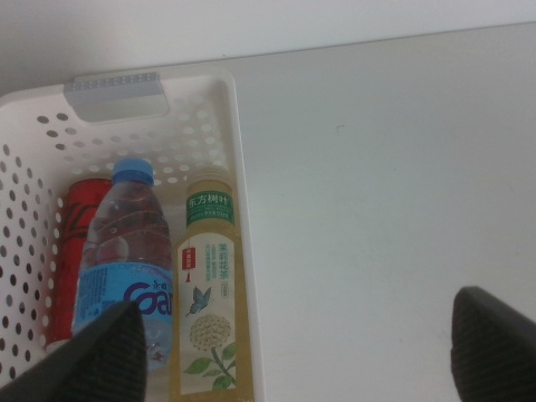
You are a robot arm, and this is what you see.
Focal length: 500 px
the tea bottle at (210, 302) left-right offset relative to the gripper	Left by 0.056 metres.
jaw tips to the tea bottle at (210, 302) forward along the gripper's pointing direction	0.200 metres.
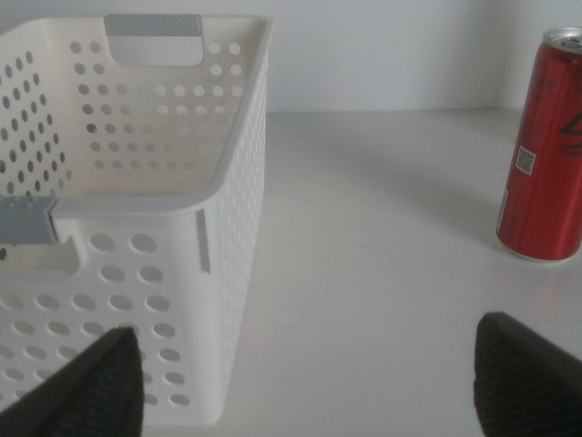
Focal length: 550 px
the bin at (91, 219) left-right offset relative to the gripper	Left by 0.072 metres.
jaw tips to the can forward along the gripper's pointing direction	0.222 metres.
